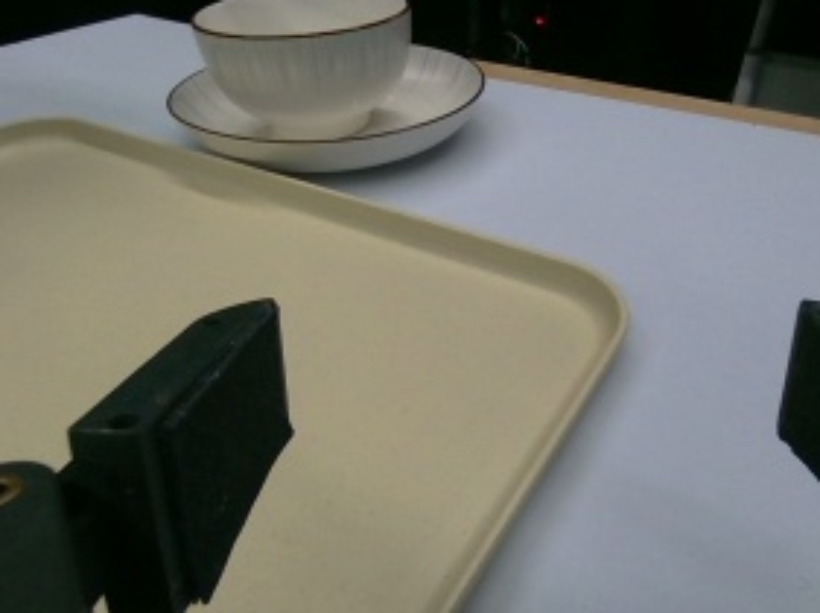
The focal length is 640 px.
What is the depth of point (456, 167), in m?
0.338
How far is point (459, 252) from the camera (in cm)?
26.1
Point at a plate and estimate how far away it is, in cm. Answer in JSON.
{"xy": [415, 129], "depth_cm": 30.8}
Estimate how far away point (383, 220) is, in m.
0.276
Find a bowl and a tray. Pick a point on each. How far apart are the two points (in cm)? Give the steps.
Bowl: pixel (304, 48), depth ≈ 29.4 cm
Tray: pixel (59, 234), depth ≈ 28.4 cm
Difference across the image ≈ 13.9 cm
Depth difference = 29.4 − 28.4 = 1.0 cm
Total distance = √(difference across the image² + depth difference²) = √(13.9² + 1.0²) = 13.9 cm
